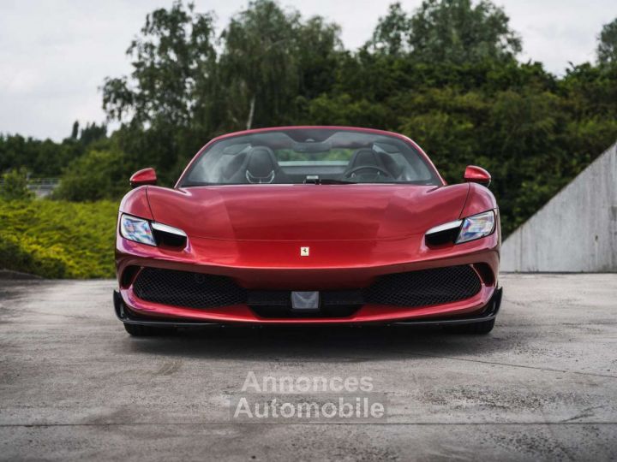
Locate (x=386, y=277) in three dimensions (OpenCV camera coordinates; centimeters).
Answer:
(39, 23, 433)

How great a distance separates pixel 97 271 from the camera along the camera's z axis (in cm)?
1612

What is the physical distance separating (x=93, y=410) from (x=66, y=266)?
10.7 m

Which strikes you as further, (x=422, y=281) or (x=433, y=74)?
(x=433, y=74)

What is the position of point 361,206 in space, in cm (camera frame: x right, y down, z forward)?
(27, -13, 458)

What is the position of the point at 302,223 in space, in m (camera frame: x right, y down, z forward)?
(-0.03, -0.04, 4.43)

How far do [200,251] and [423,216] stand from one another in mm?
1146

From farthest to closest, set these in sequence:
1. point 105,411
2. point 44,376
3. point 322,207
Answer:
point 322,207 → point 44,376 → point 105,411

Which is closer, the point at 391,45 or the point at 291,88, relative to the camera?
the point at 291,88

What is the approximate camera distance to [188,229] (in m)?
4.47

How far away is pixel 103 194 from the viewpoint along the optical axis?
5303 cm

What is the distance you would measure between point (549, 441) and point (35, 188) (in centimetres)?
2013

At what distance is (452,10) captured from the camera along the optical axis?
64562mm

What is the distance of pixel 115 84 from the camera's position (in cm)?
4544

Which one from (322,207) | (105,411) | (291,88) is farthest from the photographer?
(291,88)

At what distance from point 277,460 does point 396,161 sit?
3429 mm

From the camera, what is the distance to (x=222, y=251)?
4.36 metres

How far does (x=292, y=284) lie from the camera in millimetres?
4234

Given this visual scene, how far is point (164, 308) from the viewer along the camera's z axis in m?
4.42

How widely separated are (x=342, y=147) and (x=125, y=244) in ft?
6.81

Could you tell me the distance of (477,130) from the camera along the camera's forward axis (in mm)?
36188

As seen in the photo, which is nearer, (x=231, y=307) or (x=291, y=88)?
(x=231, y=307)

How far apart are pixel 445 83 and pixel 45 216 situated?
30582 millimetres
